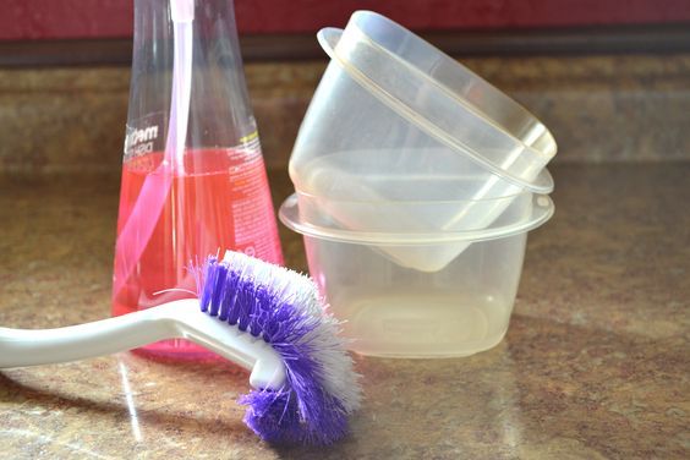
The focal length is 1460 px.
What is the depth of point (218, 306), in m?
0.592
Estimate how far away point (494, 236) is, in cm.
62.2
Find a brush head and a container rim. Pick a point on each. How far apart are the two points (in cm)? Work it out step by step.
Brush head: pixel (295, 344), depth ≈ 57.4 cm
Container rim: pixel (412, 237), depth ≈ 61.6 cm
Gap across the image ≈ 6.4 cm
Depth gap = 61.6 - 57.4 = 4.2 cm
Straight-line distance = √(gap across the image² + depth gap²) = √(6.4² + 4.2²) = 7.7 cm
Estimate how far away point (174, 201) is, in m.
0.635
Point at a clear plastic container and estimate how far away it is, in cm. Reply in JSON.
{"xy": [419, 294], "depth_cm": 64.3}
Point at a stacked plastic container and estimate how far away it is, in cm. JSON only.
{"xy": [415, 192], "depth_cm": 61.0}
